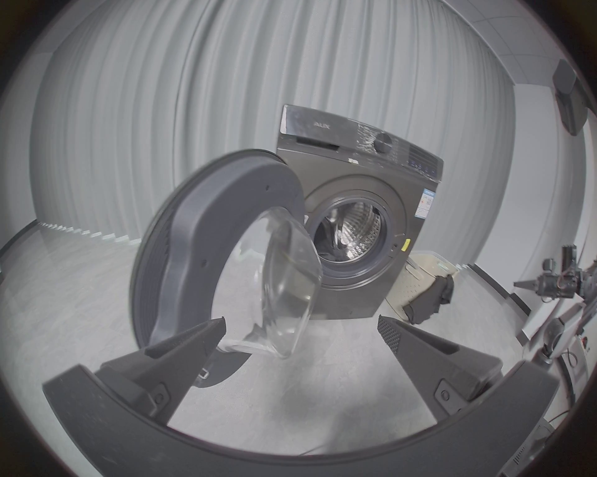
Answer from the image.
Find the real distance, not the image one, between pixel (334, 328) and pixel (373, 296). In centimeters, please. 25.1 centimeters
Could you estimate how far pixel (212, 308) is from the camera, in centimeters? 17.5 centimeters
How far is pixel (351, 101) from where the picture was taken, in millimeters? 733 millimeters
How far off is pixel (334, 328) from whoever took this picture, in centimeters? 74.3 centimeters
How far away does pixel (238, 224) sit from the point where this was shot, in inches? 7.2 inches
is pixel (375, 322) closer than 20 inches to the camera no
